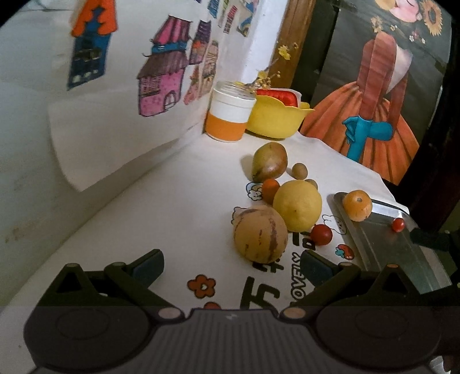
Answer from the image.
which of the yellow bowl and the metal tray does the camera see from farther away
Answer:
The yellow bowl is farther.
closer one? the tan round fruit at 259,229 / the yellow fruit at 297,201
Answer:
Should be the tan round fruit.
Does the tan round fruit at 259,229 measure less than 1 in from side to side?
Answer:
No.
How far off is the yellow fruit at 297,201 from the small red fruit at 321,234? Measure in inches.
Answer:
Close to 2.0 in.
